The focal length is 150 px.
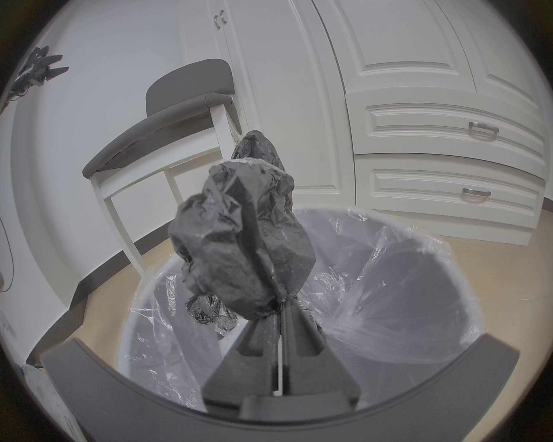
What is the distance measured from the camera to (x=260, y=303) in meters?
0.067

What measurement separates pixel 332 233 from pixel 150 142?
32.9cm

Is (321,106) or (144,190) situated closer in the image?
(321,106)

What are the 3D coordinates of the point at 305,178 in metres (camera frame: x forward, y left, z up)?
(0.550, -0.110, 0.162)

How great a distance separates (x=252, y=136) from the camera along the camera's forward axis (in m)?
0.090

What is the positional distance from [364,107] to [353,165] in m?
0.177

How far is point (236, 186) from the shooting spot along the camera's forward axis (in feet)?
0.203

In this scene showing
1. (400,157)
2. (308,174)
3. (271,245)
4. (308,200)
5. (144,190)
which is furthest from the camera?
(144,190)

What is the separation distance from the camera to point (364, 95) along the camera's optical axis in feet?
0.965

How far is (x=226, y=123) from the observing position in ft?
0.720

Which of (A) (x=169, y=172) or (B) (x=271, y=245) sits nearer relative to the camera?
(B) (x=271, y=245)

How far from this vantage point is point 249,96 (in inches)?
19.17

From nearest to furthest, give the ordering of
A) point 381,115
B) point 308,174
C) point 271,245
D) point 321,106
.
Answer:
point 271,245
point 381,115
point 321,106
point 308,174

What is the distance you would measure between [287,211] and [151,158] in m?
0.292

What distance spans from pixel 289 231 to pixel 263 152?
52 mm

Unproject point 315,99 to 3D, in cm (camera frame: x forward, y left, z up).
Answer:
(38.1, -12.3, 38.1)

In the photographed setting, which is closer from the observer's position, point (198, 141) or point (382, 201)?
point (198, 141)

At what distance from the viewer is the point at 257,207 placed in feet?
0.218

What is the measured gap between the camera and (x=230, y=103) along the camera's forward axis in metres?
0.213

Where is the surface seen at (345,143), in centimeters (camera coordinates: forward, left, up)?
(40.6, -21.2, 24.0)

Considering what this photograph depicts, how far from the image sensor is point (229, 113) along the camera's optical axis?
23.8 centimetres

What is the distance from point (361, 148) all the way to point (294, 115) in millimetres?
249

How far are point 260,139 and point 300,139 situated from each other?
465mm
